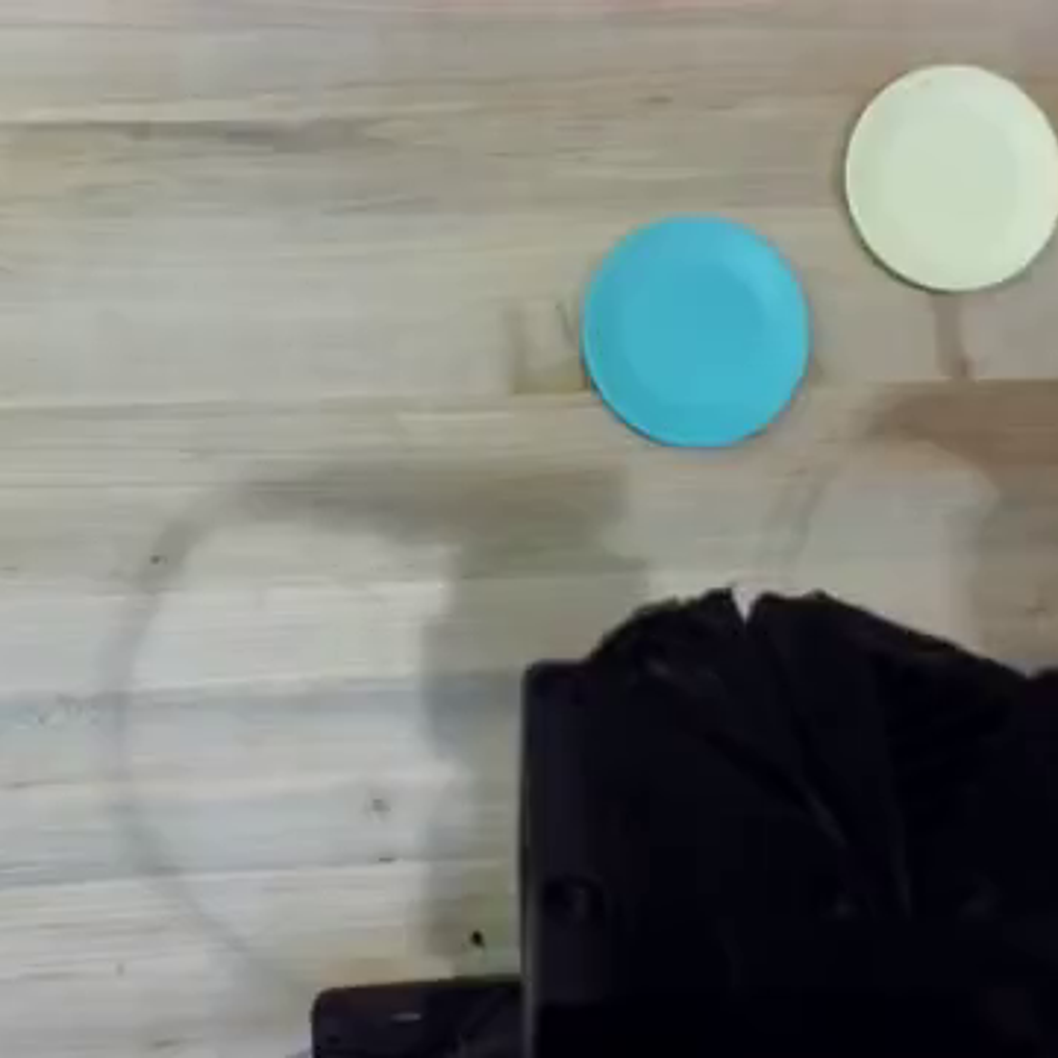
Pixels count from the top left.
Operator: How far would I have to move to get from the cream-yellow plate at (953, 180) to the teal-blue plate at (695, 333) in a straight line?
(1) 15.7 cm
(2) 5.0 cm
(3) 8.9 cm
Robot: (1) 15.7 cm
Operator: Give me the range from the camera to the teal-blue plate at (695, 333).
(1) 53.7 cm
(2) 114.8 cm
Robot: (1) 53.7 cm
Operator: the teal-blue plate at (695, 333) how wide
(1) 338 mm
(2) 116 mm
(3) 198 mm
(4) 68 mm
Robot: (2) 116 mm
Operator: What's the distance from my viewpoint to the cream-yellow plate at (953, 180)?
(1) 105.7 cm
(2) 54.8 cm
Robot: (2) 54.8 cm
